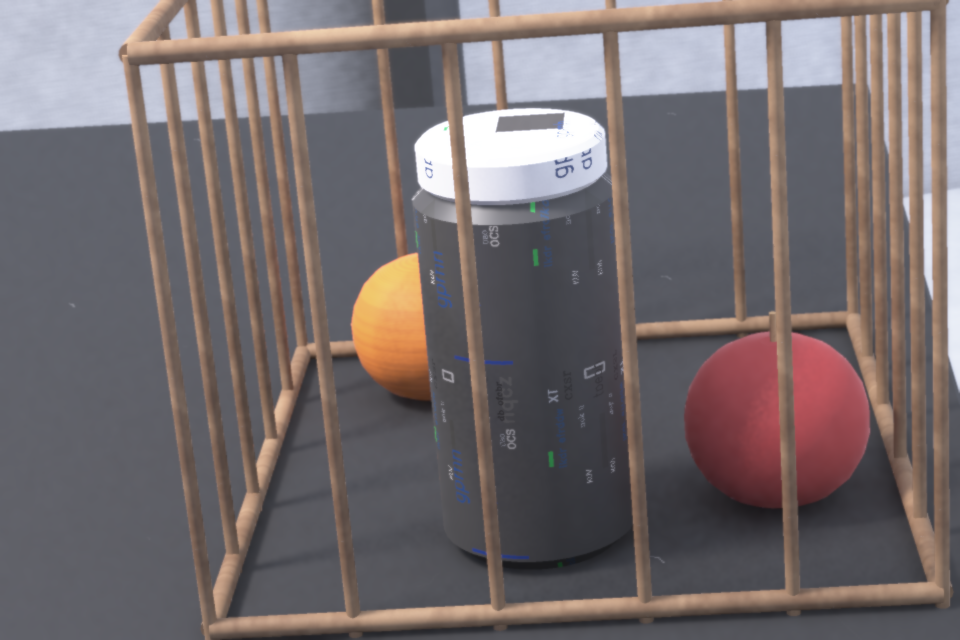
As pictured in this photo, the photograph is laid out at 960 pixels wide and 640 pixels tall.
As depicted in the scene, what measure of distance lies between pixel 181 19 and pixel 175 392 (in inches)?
117.02

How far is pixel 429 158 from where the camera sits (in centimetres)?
68.2

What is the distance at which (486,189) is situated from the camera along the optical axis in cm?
67.1

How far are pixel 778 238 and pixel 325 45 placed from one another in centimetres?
14.3

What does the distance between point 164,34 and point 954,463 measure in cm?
31.8

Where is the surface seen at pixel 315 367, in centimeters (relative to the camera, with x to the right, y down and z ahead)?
(-6.9, 2.0, 90.9)

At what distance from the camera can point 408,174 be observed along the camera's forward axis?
116.5 centimetres

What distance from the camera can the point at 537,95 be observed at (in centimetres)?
377.4

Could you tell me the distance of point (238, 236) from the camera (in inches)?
42.81

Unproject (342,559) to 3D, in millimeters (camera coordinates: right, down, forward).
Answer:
(-43, 75, 677)

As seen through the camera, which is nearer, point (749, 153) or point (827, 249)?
point (827, 249)

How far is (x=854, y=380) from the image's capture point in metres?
0.732

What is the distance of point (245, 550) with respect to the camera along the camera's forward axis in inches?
29.11

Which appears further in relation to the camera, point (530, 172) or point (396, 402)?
point (396, 402)

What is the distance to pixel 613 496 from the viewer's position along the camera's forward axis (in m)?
0.716

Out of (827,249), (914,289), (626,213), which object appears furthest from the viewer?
(827,249)

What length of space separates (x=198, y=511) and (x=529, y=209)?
0.140 m

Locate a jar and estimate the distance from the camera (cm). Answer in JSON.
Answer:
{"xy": [528, 336], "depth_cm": 68.4}
